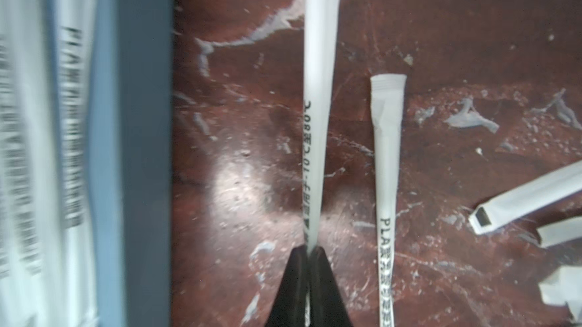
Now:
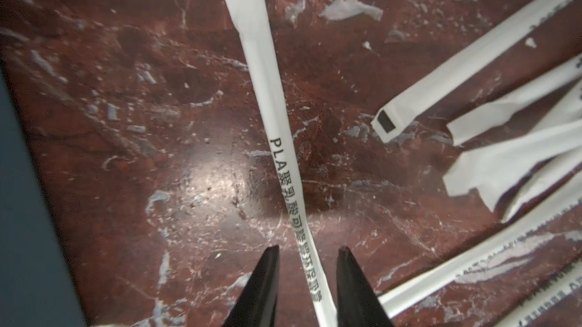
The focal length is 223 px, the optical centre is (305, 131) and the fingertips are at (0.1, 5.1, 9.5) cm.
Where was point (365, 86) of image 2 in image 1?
[469, 183]
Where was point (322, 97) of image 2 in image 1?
[430, 187]
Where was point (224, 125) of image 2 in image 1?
[338, 196]
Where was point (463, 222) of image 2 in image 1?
[533, 314]
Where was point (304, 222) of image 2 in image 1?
[390, 291]
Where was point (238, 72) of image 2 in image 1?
[362, 155]
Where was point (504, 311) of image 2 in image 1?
out of view
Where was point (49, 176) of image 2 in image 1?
[177, 214]
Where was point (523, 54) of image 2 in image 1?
out of view
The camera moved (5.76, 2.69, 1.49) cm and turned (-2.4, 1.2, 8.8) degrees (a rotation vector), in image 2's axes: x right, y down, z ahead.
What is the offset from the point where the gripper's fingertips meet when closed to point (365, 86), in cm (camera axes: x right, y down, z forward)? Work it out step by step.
Same point in image 1: (469, 183)
Lens distortion: small
Corrected for the turn = (469, 183) rotated by (2.4, -1.2, -8.8) degrees = (466, 148)
Shift in x = 466 − 365 = 101 px
Pixels from centre = 466 − 305 = 161 px
Depth = (focal length × move right − pixels from centre × move ahead) / shift = (223 × 5.76 − 161 × 1.49) / 101 = (1284.48 − 239.89) / 101 = 1044.59 / 101 = 10.3 cm
Right of the camera ≈ 2.7 cm
Down from the camera ≈ -1.9 cm
Offset = (right, down, depth) − fingertips = (2.7, -1.9, 10.3) − (0.1, 5.1, 9.5) = (2.6, -7.0, 0.8) cm
Between the fingers? no
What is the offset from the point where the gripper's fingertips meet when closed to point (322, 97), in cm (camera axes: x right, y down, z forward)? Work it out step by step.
Same point in image 1: (430, 187)
Lens distortion: small
Corrected for the turn = (430, 187) rotated by (2.4, -1.2, -8.8) degrees = (429, 158)
Shift in x = 429 − 322 = 107 px
Pixels from centre = 429 − 305 = 124 px
Depth = (focal length × move right − pixels from centre × move ahead) / shift = (223 × 5.76 − 124 × 1.49) / 107 = (1284.48 − 184.76) / 107 = 1099.72 / 107 = 10.3 cm
Right of the camera = (x − centre x) × depth / focal length = (322 − 305) × 10.3 / 223 = 0.8 cm
Down from the camera = (y − centre y) × depth / focal length = (97 − 131) × 10.3 / 223 = -1.6 cm
Offset = (right, down, depth) − fingertips = (0.8, -1.6, 10.3) − (0.1, 5.1, 9.5) = (0.7, -6.7, 0.8) cm
Between the fingers? no
